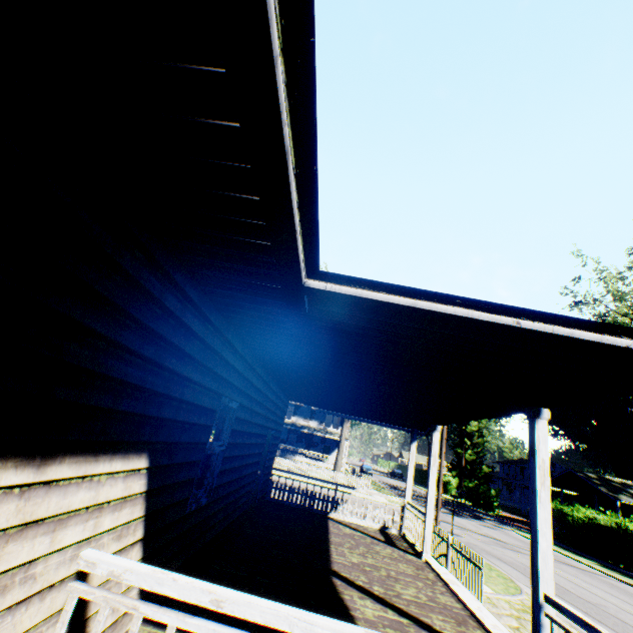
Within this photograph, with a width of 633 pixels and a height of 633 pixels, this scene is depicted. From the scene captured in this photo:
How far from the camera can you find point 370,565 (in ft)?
23.4

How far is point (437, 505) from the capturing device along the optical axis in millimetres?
16052

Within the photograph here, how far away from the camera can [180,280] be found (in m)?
3.08

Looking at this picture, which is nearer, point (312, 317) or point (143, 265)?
point (143, 265)

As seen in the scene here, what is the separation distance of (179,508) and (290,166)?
441 centimetres

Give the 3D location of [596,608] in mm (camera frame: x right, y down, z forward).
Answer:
(9960, 10375, 11402)

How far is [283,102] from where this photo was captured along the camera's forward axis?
4.15ft

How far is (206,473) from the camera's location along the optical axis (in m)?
5.40

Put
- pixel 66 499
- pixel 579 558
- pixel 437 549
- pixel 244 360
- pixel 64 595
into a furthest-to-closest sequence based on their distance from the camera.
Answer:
pixel 579 558, pixel 437 549, pixel 244 360, pixel 64 595, pixel 66 499

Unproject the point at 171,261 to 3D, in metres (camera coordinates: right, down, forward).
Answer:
(-1.30, -0.49, 2.87)

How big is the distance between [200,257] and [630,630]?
16.5 meters

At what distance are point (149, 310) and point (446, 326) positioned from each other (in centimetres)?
266

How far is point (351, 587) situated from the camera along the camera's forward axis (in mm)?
5742

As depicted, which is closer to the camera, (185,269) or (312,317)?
(185,269)

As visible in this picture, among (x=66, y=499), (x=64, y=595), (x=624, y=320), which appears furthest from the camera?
(x=624, y=320)

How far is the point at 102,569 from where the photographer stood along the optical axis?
241 cm

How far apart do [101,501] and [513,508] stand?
3037 inches

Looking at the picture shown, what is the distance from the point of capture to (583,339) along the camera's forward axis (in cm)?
241

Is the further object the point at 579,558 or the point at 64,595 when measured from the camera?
the point at 579,558

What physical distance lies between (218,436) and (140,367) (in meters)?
3.33

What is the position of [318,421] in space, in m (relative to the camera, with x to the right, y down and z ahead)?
(0.24, 15.19, 46.64)

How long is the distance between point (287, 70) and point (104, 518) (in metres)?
3.38

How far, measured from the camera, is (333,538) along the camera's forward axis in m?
8.54
